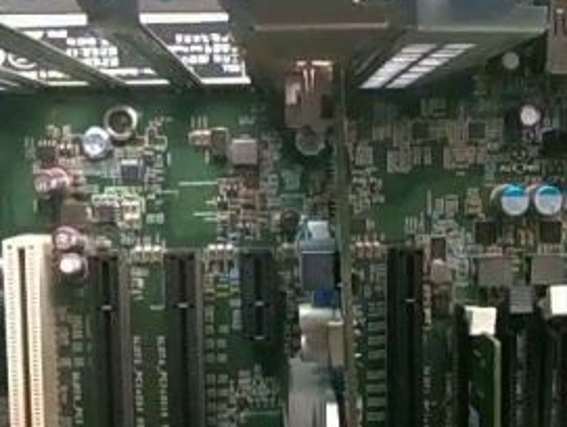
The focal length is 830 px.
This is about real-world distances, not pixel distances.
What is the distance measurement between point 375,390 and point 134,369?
6.8 cm

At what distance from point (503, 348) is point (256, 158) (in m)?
0.086

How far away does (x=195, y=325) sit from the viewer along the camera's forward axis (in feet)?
0.747

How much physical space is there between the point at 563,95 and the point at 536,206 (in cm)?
3.2

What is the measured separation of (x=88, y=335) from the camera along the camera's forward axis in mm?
231

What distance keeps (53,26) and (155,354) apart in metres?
0.116

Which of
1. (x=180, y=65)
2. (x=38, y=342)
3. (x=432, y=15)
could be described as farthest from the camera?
(x=38, y=342)

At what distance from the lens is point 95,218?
230 mm

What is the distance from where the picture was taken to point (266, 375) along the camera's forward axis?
23.4 cm

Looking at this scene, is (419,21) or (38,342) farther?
(38,342)

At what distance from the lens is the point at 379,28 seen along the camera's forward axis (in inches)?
4.74

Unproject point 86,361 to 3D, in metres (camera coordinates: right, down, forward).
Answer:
(-0.054, 0.041, 0.232)

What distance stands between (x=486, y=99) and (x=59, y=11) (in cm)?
13.9

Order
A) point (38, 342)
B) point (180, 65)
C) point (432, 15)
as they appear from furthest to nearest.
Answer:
point (38, 342)
point (180, 65)
point (432, 15)

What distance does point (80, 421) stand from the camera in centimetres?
23.3

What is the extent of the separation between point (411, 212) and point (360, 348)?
1.61 inches

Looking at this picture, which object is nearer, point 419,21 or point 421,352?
point 419,21

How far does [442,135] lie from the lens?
9.04 inches

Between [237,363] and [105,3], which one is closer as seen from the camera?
[105,3]

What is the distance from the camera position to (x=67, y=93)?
22.8 centimetres

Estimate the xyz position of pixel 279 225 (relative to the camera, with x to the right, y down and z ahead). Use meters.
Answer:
(-0.001, 0.003, 0.231)

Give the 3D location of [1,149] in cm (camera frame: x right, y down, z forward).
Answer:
(-7.7, -1.7, 23.0)

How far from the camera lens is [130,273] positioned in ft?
0.759
